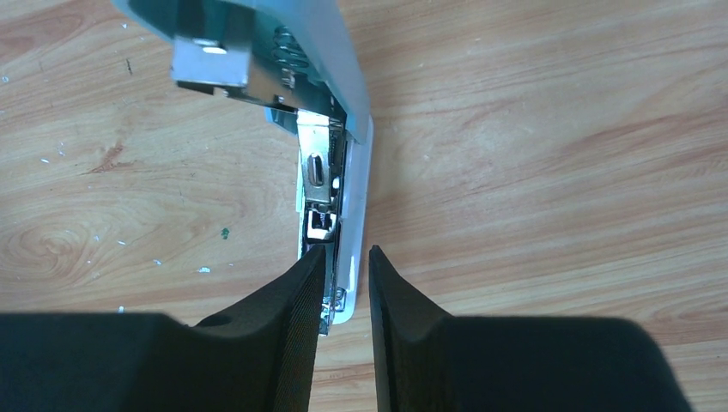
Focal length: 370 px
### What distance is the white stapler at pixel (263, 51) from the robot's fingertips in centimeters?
around 9.5 cm

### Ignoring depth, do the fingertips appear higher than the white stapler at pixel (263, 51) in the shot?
no

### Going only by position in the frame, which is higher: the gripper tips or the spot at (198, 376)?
the gripper tips

